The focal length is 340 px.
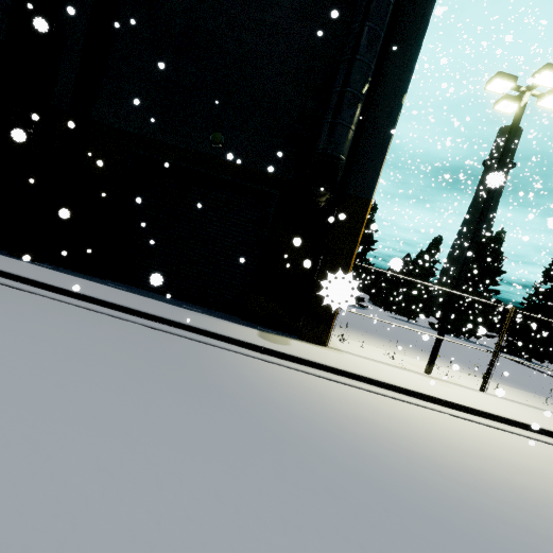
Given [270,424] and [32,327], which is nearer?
[270,424]

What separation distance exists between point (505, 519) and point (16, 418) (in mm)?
6307

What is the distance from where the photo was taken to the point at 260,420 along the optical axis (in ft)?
17.1

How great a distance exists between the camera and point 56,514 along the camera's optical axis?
258 centimetres

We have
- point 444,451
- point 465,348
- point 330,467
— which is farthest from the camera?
point 465,348

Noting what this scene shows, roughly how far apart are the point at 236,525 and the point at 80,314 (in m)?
6.64

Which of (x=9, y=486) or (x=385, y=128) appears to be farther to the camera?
(x=385, y=128)

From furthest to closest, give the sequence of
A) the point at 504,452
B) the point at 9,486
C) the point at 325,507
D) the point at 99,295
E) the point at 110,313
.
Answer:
the point at 99,295, the point at 110,313, the point at 504,452, the point at 325,507, the point at 9,486

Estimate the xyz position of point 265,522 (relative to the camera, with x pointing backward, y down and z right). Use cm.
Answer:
(-314, 241, -11)

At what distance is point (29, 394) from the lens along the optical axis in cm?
410

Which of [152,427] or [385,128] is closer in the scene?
[152,427]

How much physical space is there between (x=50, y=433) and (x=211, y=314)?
24.8 feet

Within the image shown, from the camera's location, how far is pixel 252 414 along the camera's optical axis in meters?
5.36

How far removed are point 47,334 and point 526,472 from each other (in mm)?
9383

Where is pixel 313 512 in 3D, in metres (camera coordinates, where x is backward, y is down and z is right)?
(-3.48, 2.54, 0.40)

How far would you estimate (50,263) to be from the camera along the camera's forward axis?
1157 centimetres

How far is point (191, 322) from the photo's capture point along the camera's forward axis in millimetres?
9049

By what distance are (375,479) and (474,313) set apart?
4123 centimetres

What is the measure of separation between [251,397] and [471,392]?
854cm

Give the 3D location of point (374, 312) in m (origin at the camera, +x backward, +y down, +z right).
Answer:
(-45.55, 5.03, 13.03)

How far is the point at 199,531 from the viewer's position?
282 centimetres

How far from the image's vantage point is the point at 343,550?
3.08 meters

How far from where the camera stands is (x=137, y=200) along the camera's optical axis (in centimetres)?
1091
